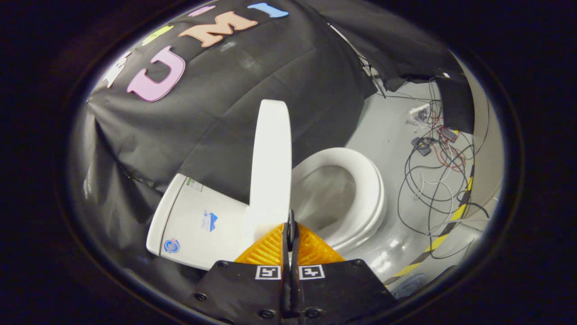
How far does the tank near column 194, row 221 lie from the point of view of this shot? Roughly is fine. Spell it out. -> Three hundred twenty-four millimetres.
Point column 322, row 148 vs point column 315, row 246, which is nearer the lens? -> Point column 315, row 246.
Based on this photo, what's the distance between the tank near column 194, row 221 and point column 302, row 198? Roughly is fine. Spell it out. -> Three hundred fifty millimetres.
